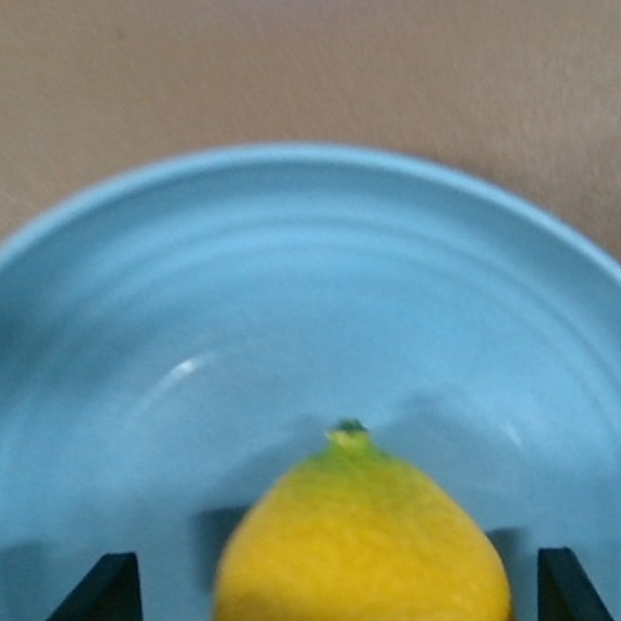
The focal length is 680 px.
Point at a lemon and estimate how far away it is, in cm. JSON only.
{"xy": [360, 616], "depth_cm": 10.8}
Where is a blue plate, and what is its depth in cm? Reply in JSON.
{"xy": [166, 341], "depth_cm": 15.5}
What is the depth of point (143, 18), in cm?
15.4
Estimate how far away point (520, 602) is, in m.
0.160
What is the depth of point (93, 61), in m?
0.156
